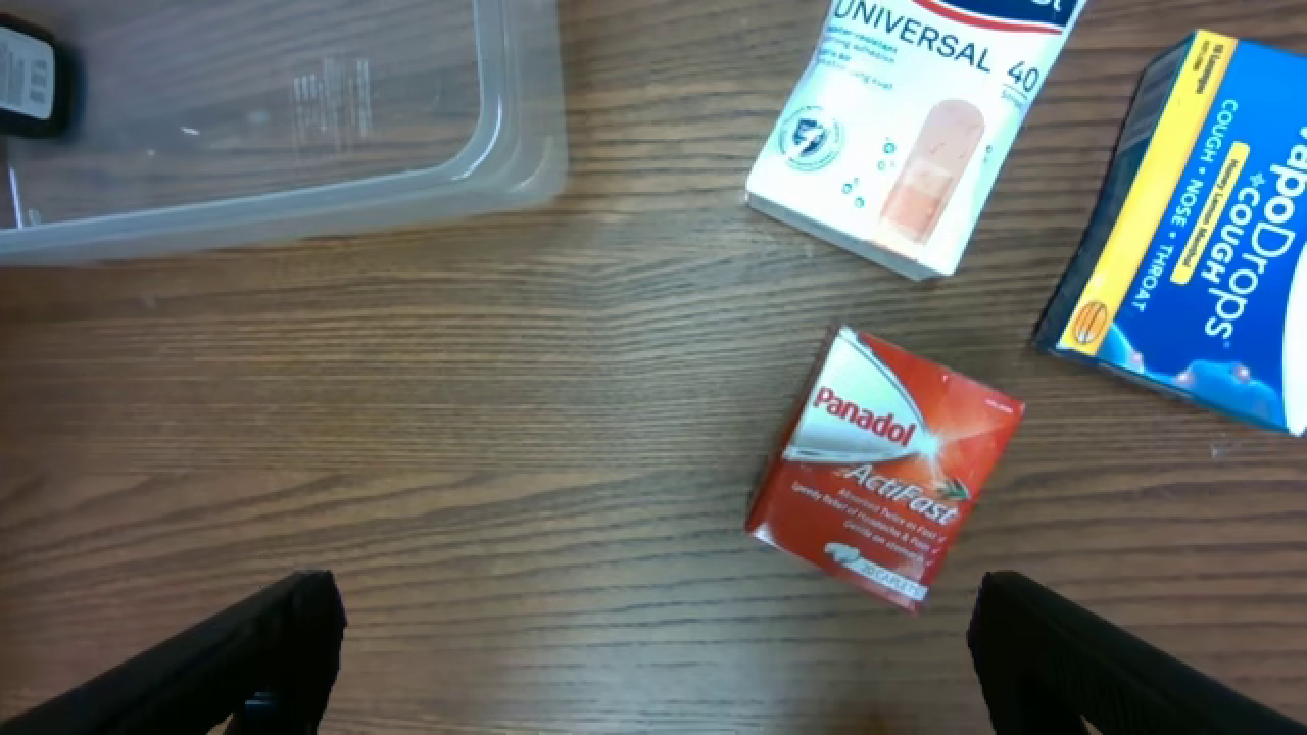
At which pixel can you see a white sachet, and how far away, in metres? not found
